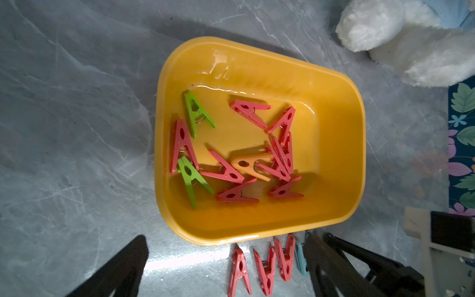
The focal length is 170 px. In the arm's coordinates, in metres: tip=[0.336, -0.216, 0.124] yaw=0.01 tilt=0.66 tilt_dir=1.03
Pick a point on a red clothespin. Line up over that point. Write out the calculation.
Red clothespin: at (238, 268)
Going straight down, the gripper lands at: (196, 204)
Offset right in the image ≈ 0.053 m
Offset up in the image ≈ -0.077 m
Image right, in the arm's axes = (cos(yaw), sin(yaw)) = (cos(0.01), sin(0.01)) = (1.000, 0.010)
Image up, in the arm's axes = (-sin(yaw), cos(yaw)) = (-0.010, 1.000)
Move = offset right · image right + offset up · image up = 0.053 · (1.000, 0.010) + (-0.077) · (-0.010, 1.000) = (0.054, -0.076) m
Goal = tip + move = (0.336, -0.216) + (0.054, -0.076) = (0.390, -0.292) m
Length of the move = √(0.054² + (-0.076)²) = 0.093 m
Already lined up (within 0.02 m)? 0.093 ≥ 0.02, so no
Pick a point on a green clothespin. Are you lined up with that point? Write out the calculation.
Green clothespin: at (193, 104)
Going straight down, the gripper lands at: (196, 204)
Offset right in the image ≈ -0.005 m
Offset up in the image ≈ 0.108 m
Image right, in the arm's axes = (cos(yaw), sin(yaw)) = (cos(0.01), sin(0.01)) = (1.000, 0.010)
Image up, in the arm's axes = (-sin(yaw), cos(yaw)) = (-0.010, 1.000)
Move = offset right · image right + offset up · image up = -0.005 · (1.000, 0.010) + 0.108 · (-0.010, 1.000) = (-0.006, 0.108) m
Goal = tip + move = (0.336, -0.216) + (-0.006, 0.108) = (0.330, -0.108) m
Length of the move = √((-0.006)² + 0.108²) = 0.108 m
Lined up (within 0.02 m)? 0.108 ≥ 0.02, so no
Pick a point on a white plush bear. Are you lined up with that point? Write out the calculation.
White plush bear: at (416, 35)
Going straight down, the gripper lands at: (196, 204)
Offset right in the image ≈ 0.290 m
Offset up in the image ≈ 0.211 m
Image right, in the arm's axes = (cos(yaw), sin(yaw)) = (cos(0.01), sin(0.01)) = (1.000, 0.010)
Image up, in the arm's axes = (-sin(yaw), cos(yaw)) = (-0.010, 1.000)
Move = offset right · image right + offset up · image up = 0.290 · (1.000, 0.010) + 0.211 · (-0.010, 1.000) = (0.288, 0.214) m
Goal = tip + move = (0.336, -0.216) + (0.288, 0.214) = (0.624, -0.002) m
Length of the move = √(0.288² + 0.214²) = 0.359 m
Lined up (within 0.02 m)? 0.359 ≥ 0.02, so no
